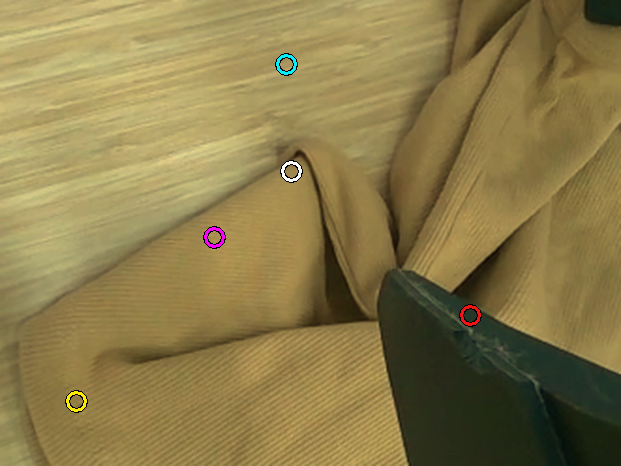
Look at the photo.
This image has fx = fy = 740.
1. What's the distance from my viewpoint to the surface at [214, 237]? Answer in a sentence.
The surface at [214, 237] is at a depth of 0.246 meters.
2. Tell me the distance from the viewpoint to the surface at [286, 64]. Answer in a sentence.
The camera is separated from the surface at [286, 64] by 0.278 meters.
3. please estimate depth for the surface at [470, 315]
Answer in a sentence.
The z-distance from the camera to the surface at [470, 315] is 0.122 meters.
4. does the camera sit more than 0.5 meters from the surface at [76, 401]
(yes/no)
No.
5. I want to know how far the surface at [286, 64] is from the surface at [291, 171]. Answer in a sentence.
The segment joining the surface at [286, 64] and the surface at [291, 171] has a length of 0.045 meters.
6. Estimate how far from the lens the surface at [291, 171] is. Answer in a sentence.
From where the picture was taken, the surface at [291, 171] is about 0.262 meters away.
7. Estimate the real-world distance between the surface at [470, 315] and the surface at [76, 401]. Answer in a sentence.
Taking depth into account, the surface at [470, 315] and the surface at [76, 401] are 0.141 meters apart.
